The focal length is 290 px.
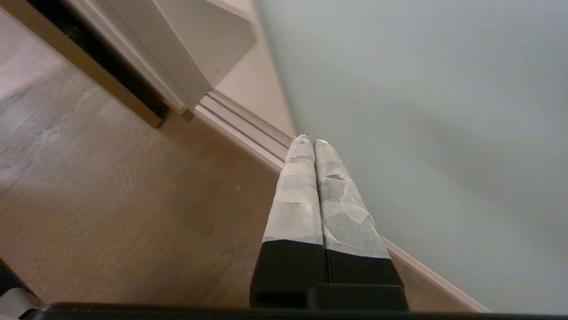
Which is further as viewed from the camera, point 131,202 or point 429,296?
point 131,202

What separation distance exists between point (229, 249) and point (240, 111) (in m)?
0.43

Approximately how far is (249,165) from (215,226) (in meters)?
0.22

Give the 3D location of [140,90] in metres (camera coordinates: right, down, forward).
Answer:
(-0.501, -0.247, 0.985)

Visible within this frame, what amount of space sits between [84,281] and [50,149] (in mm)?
560

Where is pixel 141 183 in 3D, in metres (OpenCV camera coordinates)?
(-0.493, 0.076, 0.982)

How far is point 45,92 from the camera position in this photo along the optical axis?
4.028 feet

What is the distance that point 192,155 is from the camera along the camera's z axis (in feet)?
3.24

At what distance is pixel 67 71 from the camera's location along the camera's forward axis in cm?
124.6

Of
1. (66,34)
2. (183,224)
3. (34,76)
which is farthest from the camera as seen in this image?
(34,76)

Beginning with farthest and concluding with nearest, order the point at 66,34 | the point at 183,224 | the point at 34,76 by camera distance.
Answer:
the point at 34,76 → the point at 183,224 → the point at 66,34

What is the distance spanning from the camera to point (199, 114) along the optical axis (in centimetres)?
96.3

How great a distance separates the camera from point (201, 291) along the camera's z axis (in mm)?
821

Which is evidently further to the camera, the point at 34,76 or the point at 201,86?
the point at 34,76

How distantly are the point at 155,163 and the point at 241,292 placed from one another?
53.0 cm

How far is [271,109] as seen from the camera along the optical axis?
902 mm

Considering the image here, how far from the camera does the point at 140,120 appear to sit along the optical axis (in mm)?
1079

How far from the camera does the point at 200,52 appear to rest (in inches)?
33.44

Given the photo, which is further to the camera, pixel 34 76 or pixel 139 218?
pixel 34 76

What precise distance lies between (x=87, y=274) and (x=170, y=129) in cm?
53.8

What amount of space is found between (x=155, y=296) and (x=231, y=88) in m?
0.68

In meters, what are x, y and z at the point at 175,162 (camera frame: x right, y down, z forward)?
(-0.378, 0.002, 0.990)

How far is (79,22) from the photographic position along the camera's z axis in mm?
747
